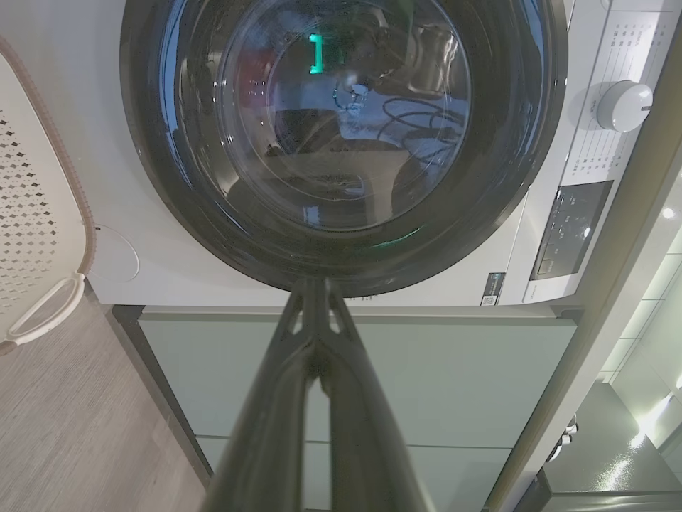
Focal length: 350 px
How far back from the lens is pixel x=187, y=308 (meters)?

0.634 m

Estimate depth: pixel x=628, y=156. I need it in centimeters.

45.4 cm

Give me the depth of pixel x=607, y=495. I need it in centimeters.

98.5 cm

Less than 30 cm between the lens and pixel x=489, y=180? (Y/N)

N

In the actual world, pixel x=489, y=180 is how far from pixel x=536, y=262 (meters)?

0.178 m

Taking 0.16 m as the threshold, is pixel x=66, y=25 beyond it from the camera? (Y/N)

Y

